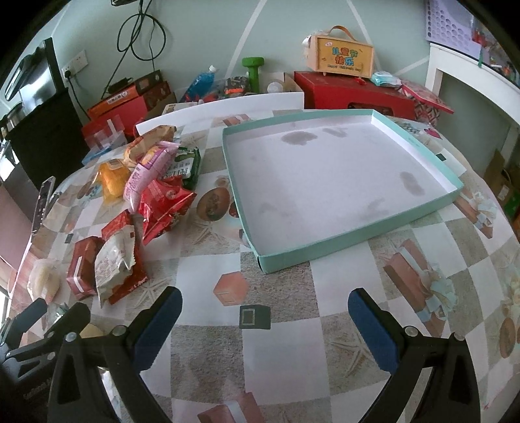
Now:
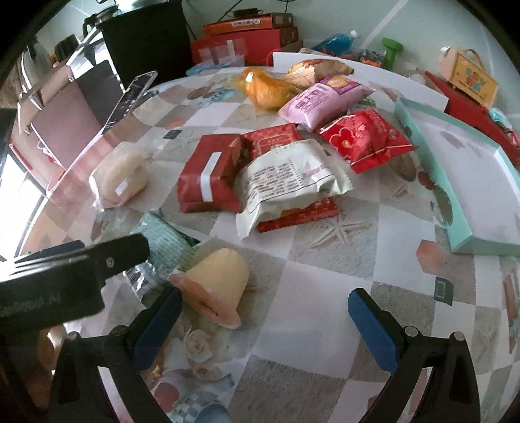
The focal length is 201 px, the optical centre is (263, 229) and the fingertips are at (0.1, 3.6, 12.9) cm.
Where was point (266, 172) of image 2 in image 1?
[99, 266]
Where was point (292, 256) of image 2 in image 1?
[127, 317]
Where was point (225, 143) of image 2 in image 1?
[83, 248]
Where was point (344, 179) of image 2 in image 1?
[131, 257]
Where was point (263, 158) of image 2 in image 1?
[98, 255]
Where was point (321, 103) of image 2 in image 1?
[135, 186]
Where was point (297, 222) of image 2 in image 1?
[128, 291]
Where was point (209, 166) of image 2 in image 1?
[76, 269]
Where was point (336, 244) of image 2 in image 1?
[148, 303]
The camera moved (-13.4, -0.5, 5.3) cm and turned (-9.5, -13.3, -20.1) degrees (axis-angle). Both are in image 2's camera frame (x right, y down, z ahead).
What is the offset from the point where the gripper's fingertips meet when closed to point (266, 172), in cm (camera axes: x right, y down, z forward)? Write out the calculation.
In image 1: (99, 266)
Lens distortion: too large to triangulate
Depth by eye ~ 14.0 cm
Right of the camera = (x - centre x) * depth / focal length = (266 - 263) * 14.0 / 201 = 0.2 cm
Down from the camera = (y - centre y) * depth / focal length = (172 - 229) * 14.0 / 201 = -4.0 cm
Offset = (right, down, depth) - fingertips = (0.2, -4.0, 14.0) - (0.1, 3.6, 12.9) = (0.1, -7.6, 1.1) cm
Between the fingers? no
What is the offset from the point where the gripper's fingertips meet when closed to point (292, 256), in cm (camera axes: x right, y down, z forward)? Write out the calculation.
In image 1: (127, 317)
Lens distortion: too large to triangulate
Depth by eye ~ 13.6 cm
Right of the camera = (x - centre x) * depth / focal length = (292 - 263) * 13.6 / 201 = 2.0 cm
Down from the camera = (y - centre y) * depth / focal length = (256 - 229) * 13.6 / 201 = 1.8 cm
Offset = (right, down, depth) - fingertips = (2.0, 1.8, 13.6) - (0.1, 3.6, 12.9) = (1.9, -1.8, 0.7) cm
Between the fingers? maybe
